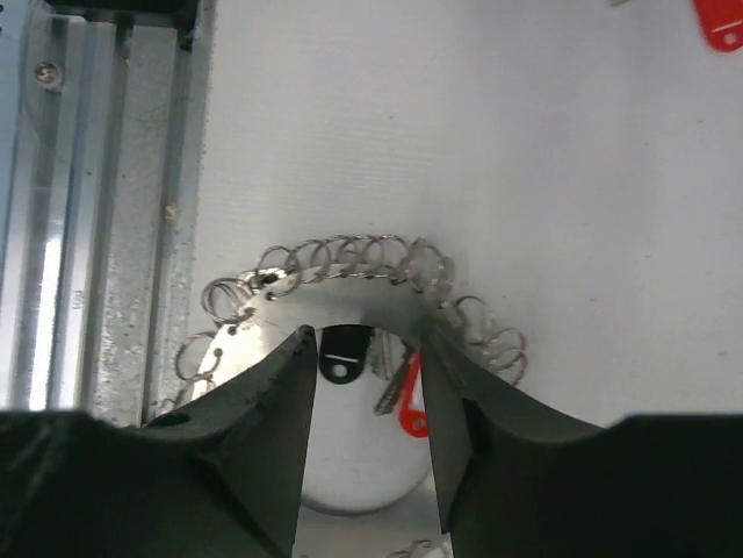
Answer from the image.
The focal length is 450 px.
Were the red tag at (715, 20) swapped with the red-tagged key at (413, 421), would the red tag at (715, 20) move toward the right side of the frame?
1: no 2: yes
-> 1
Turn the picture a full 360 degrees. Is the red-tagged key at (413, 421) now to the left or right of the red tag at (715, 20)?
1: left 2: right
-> 1
